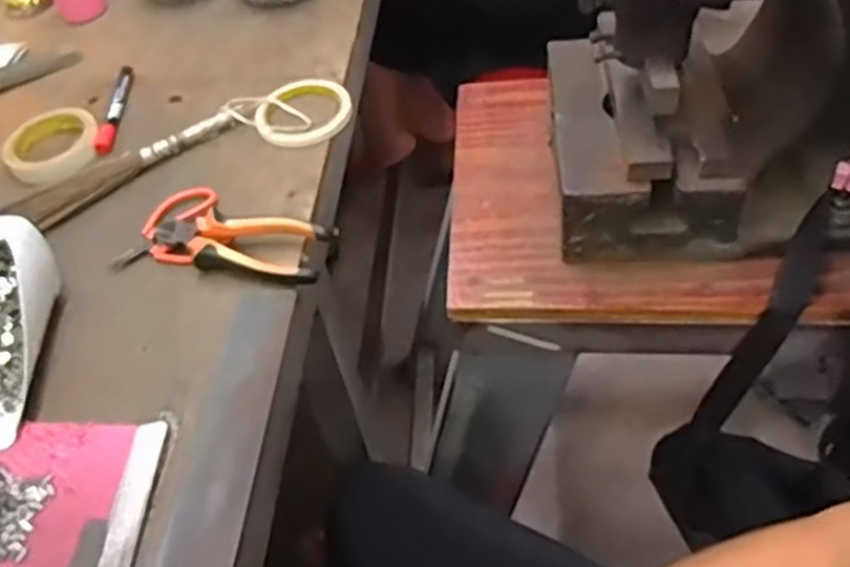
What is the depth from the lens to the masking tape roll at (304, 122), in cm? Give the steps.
Edges: (252, 126), (352, 101)
Real size across the line of sight ≈ 10.6 cm
Size in the image = √((352 - 252)² + (126 - 101)²) = 103 px
Focal length ≈ 740 px
Distance = focal length × real size / size in the image = 740 × 10.6 / 103 = 76.2 cm
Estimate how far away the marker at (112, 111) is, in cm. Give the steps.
Edges: (127, 66), (100, 156)
Real size across the line of sight ≈ 10.5 cm
Size in the image = √((127 - 100)² + (156 - 66)²) = 94 px
Distance = focal length × real size / size in the image = 740 × 10.5 / 94 = 82.7 cm
